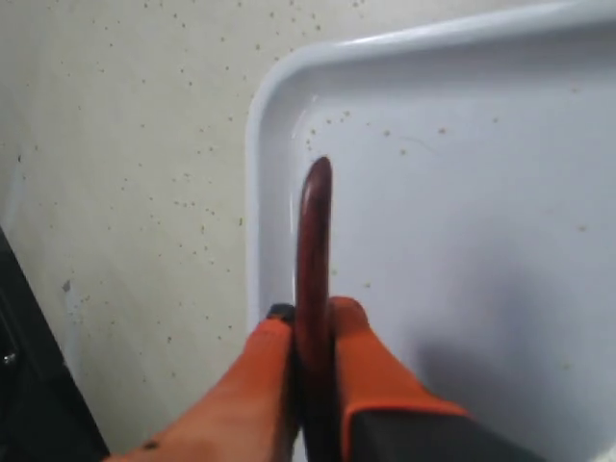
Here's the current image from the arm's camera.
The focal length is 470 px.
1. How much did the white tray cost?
I can't tell the tray's price from a photo.
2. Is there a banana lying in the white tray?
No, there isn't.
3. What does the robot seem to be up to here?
It seems to be holding a long, dark reddish object over a white tray, though the exact goal isn't clear.
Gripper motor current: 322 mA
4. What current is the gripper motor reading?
The gripper motor current reads 322 mA.
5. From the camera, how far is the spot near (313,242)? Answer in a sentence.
That's 0.086 metres.
